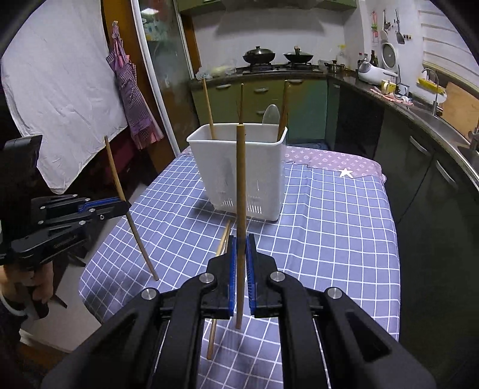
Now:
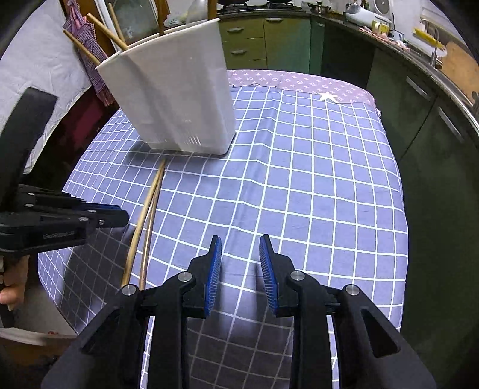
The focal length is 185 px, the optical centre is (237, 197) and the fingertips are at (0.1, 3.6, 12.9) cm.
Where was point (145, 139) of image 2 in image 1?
[214, 202]
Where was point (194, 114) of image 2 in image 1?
[263, 194]
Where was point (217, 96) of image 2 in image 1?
[280, 184]
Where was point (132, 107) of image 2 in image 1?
[212, 179]
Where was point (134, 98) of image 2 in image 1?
[218, 174]
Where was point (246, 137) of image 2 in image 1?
[290, 209]
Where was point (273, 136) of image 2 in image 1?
[308, 209]
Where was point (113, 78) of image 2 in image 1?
[203, 155]
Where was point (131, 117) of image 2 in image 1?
[208, 185]
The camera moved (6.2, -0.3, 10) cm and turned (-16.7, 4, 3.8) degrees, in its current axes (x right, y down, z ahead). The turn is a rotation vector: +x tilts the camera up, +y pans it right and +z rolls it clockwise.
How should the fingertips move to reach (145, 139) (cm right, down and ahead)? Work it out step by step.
Match in image 1: (214, 202)
Lens distortion: too large to triangulate
Estimated depth ≈ 24.1 cm
Right of the camera ≈ -13.8 cm
Down from the camera ≈ -8.6 cm
Offset = (right, down, depth) - fingertips = (-13.8, -8.6, 24.1) - (0.1, 3.6, 12.9) = (-13.9, -12.2, 11.2) cm
Between the fingers? no
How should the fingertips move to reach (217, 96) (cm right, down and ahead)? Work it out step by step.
Match in image 1: (280, 184)
Lens distortion: too large to triangulate
Estimated depth ≈ 16.0 cm
Right of the camera ≈ -2.0 cm
Down from the camera ≈ -9.8 cm
Offset = (right, down, depth) - fingertips = (-2.0, -9.8, 16.0) - (0.1, 3.6, 12.9) = (-2.1, -13.4, 3.1) cm
Between the fingers? no
